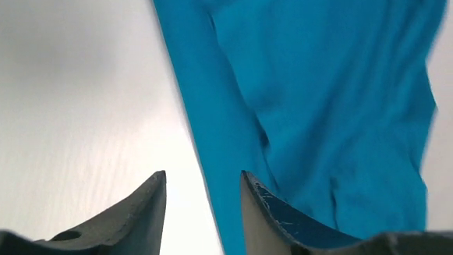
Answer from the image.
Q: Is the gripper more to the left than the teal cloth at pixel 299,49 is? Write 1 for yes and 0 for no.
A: 1
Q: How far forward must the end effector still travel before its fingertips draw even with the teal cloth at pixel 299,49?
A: 117 millimetres
